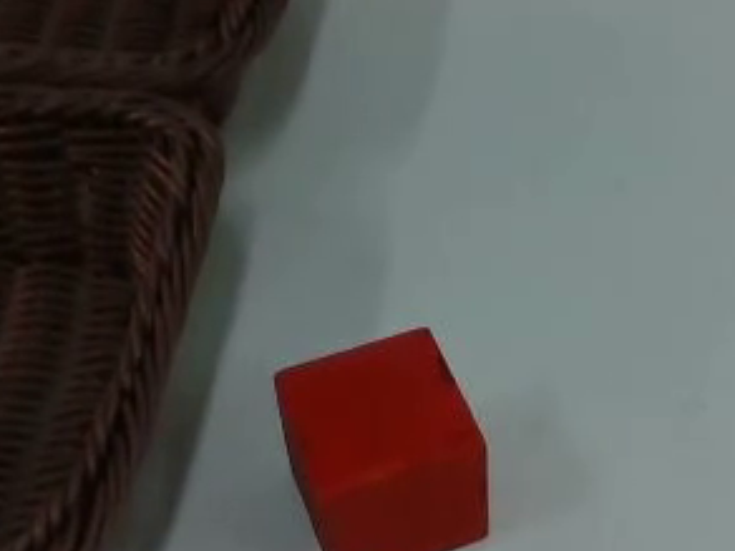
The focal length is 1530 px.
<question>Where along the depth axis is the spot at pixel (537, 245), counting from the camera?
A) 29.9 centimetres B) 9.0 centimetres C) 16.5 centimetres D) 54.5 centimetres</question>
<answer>D</answer>
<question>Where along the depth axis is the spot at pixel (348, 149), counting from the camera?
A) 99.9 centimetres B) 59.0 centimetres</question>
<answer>B</answer>
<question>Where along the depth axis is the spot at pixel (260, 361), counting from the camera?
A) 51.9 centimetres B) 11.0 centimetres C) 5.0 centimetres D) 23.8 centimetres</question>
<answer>A</answer>
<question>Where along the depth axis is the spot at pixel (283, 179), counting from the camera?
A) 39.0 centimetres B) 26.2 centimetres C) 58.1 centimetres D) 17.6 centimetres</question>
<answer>C</answer>
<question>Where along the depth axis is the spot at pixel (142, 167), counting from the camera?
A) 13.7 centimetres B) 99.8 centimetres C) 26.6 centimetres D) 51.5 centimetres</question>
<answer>D</answer>
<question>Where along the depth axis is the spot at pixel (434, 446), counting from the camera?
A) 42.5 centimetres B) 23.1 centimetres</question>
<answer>A</answer>
